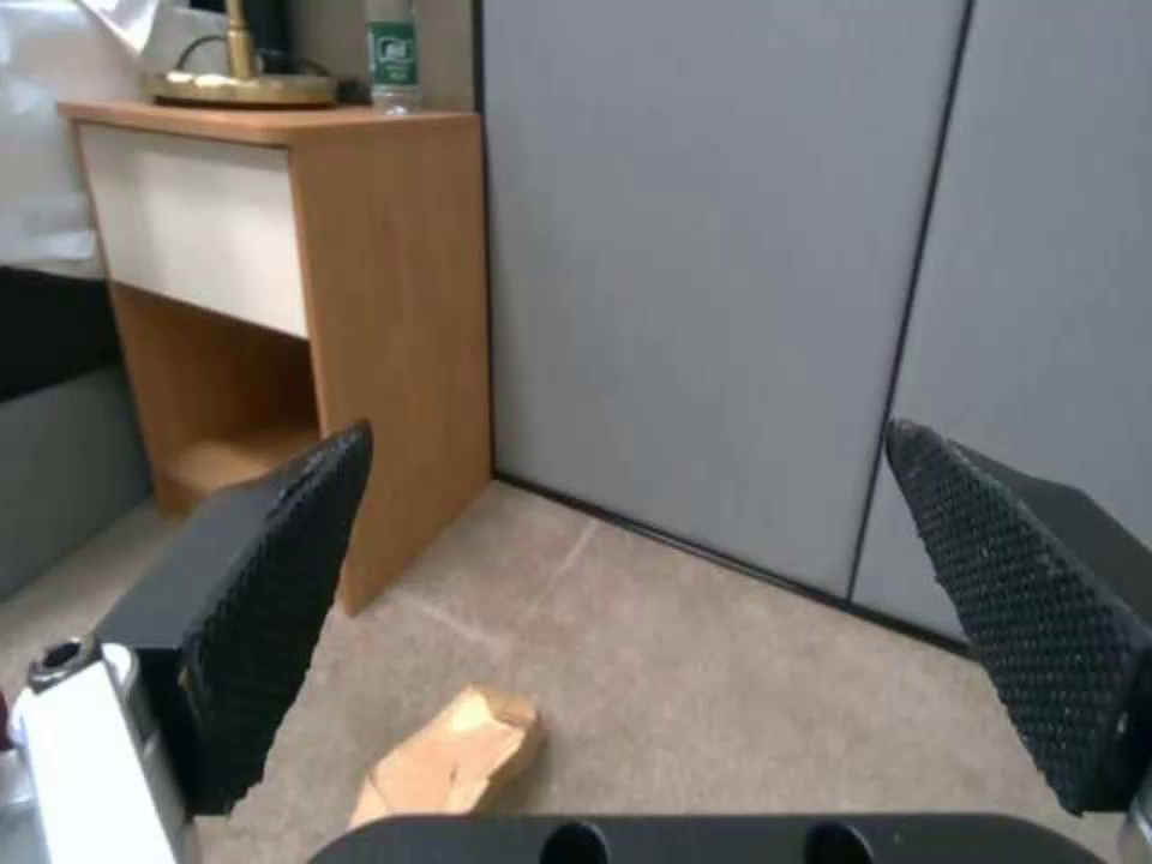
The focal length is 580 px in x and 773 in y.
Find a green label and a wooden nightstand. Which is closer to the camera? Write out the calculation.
Green label: pixel (390, 37), depth ≈ 69.9 cm
Wooden nightstand: pixel (293, 253), depth ≈ 59.8 cm
Compare the depths: 59.8 < 69.9
Closer to the camera: wooden nightstand
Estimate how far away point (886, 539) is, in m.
0.724
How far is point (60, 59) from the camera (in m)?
0.679
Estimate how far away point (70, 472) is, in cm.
78.1
